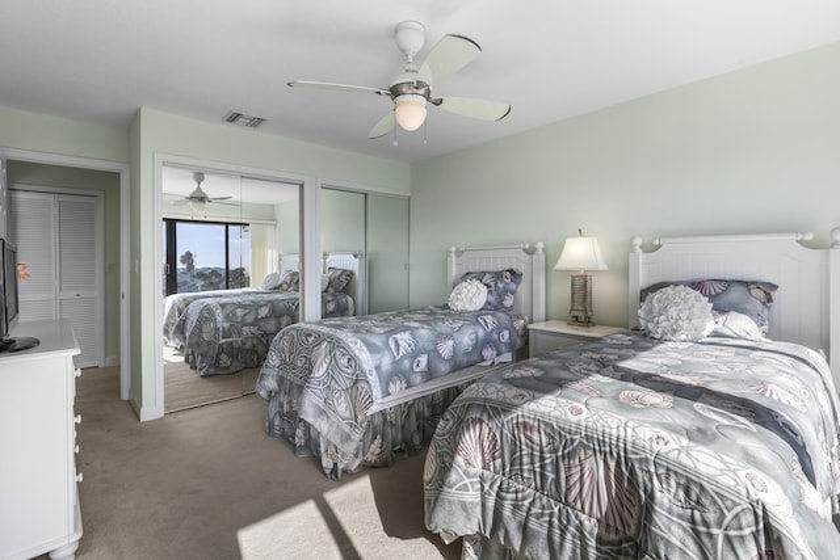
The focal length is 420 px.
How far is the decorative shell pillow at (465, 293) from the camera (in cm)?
356.2
